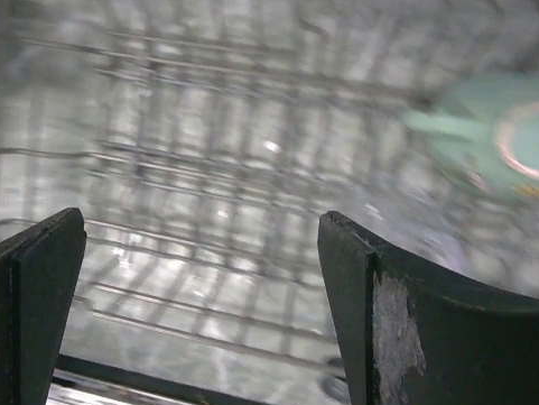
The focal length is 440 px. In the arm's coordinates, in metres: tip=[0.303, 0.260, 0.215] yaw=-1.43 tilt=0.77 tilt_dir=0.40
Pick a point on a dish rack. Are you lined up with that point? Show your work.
Dish rack: pixel (195, 68)
Spot straight below the gripper: (277, 152)
Gap right in the image ≈ -0.066 m
Gap up in the image ≈ 0.064 m
Image right, in the arm's axes = (cos(yaw), sin(yaw)) = (cos(-1.43), sin(-1.43)) = (0.140, -0.990)
Image up, in the arm's axes = (-sin(yaw), cos(yaw)) = (0.990, 0.140)
Move = gap right * image right + gap up * image up = -0.066 * (0.140, -0.990) + 0.064 * (0.990, 0.140) = (0.054, 0.074) m
New position = tip + move = (0.303, 0.260) + (0.054, 0.074) = (0.357, 0.334) m
Length of the move = sqrt(0.054^2 + 0.074^2) = 0.092 m
Lined up (within 0.02 m)? 0.092 >= 0.02, so no
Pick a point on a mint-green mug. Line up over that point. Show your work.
Mint-green mug: pixel (494, 130)
Spot straight below the gripper: (277, 152)
Gap right in the image ≈ 0.131 m
Gap up in the image ≈ 0.023 m
Image right, in the arm's axes = (cos(yaw), sin(yaw)) = (cos(-1.43), sin(-1.43)) = (0.140, -0.990)
Image up, in the arm's axes = (-sin(yaw), cos(yaw)) = (0.990, 0.140)
Move = gap right * image right + gap up * image up = 0.131 * (0.140, -0.990) + 0.023 * (0.990, 0.140) = (0.041, -0.126) m
New position = tip + move = (0.303, 0.260) + (0.041, -0.126) = (0.344, 0.134) m
Length of the move = sqrt(0.041^2 + (-0.126)^2) = 0.133 m
Lined up to begin with (within 0.02 m)? 0.133 >= 0.02, so no
